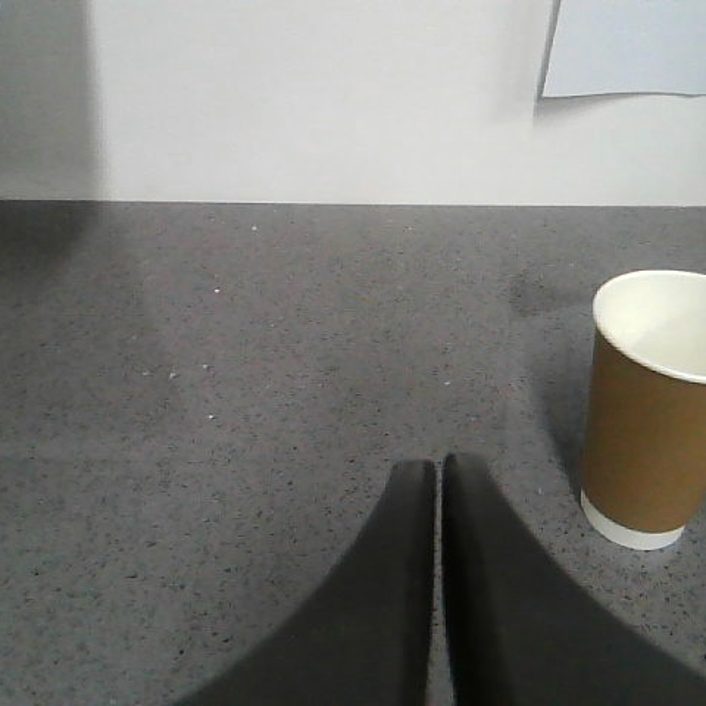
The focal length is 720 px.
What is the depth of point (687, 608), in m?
0.36
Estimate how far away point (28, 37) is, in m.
0.60
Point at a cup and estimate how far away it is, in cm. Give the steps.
Location: (690, 344)
Endpoints: (674, 541), (694, 273)
Apparent span = √((694 - 674)² + (541 - 273)²) = 269 px
Actual span ≈ 14.2 cm
Depth = focal length · actual span / apparent span = 720 · 14.2 / 269 = 38.0 cm
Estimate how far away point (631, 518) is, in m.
0.38
